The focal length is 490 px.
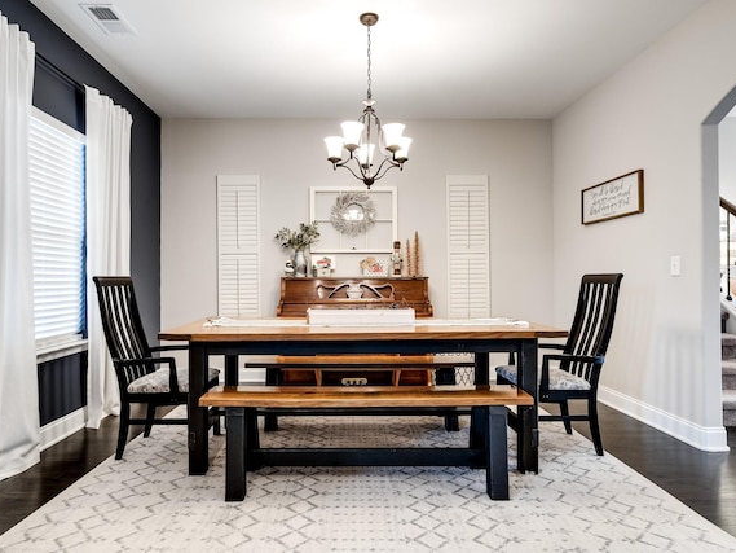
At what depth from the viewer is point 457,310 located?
5.22 meters

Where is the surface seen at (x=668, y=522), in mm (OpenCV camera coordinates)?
(1262, 1034, 2077)

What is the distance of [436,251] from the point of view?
5217 millimetres

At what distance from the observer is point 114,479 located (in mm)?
2507

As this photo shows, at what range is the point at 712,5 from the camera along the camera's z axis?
9.76ft

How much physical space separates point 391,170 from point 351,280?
126cm

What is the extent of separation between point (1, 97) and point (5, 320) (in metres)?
1.20

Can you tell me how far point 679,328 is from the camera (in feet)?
10.8

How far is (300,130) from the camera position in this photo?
16.9ft

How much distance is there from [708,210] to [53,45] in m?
4.34

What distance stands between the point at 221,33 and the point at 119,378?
235 cm

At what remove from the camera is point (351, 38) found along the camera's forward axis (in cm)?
338

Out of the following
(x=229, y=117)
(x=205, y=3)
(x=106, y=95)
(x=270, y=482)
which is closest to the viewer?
(x=270, y=482)

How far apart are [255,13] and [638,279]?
3310 millimetres

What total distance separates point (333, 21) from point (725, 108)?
8.09ft

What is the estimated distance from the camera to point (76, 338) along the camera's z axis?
3514 mm

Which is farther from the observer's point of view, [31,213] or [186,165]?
[186,165]

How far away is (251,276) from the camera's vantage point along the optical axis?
511 cm

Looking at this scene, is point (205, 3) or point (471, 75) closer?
point (205, 3)

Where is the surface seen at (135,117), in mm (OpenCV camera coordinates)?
(-2163, -1478, 4467)

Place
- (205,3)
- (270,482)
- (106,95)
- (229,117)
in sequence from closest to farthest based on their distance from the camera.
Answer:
(270,482) → (205,3) → (106,95) → (229,117)

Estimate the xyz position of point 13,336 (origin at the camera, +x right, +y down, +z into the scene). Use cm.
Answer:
(-196, 33, 265)

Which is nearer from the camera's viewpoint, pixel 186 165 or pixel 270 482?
pixel 270 482
